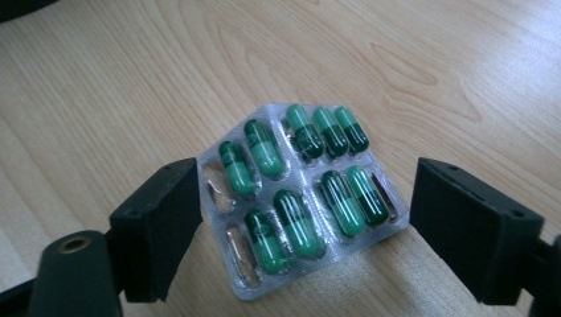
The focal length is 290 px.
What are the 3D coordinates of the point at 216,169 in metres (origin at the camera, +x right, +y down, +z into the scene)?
(-0.025, 0.005, 0.111)

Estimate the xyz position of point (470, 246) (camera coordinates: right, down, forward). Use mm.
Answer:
(45, 21, 68)

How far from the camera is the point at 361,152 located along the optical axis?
0.111m

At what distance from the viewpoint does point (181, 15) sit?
150mm

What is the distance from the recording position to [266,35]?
0.145 meters

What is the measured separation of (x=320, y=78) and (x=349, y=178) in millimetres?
58

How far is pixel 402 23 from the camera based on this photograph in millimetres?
150

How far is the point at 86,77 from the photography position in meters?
0.134

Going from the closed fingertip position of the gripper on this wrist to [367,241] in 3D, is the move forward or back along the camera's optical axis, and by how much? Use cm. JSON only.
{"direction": "back", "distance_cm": 1.8}

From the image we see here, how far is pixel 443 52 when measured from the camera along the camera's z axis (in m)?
0.143

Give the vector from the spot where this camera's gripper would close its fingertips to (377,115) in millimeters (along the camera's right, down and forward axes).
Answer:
(35, -26, 16)

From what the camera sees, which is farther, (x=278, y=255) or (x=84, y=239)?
(x=278, y=255)

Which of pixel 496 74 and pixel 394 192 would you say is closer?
pixel 394 192

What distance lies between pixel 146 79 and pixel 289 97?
0.067m

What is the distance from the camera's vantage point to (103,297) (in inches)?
1.84

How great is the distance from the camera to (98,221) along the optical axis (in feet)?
0.358

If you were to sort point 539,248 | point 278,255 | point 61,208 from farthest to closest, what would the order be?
point 61,208 > point 278,255 > point 539,248

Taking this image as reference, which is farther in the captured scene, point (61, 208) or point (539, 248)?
point (61, 208)

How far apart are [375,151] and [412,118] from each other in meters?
0.025

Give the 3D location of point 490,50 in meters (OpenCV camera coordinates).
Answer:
(0.106, -0.054, 0.144)

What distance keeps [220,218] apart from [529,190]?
12.5 cm

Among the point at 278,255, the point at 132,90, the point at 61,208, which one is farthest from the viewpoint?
the point at 132,90

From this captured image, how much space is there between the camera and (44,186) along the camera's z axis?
114mm

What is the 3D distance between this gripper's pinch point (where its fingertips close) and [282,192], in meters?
0.023

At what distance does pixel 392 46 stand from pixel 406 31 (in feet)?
0.047

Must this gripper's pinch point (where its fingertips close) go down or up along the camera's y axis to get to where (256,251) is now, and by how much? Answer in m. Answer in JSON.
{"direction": "down", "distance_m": 0.023}
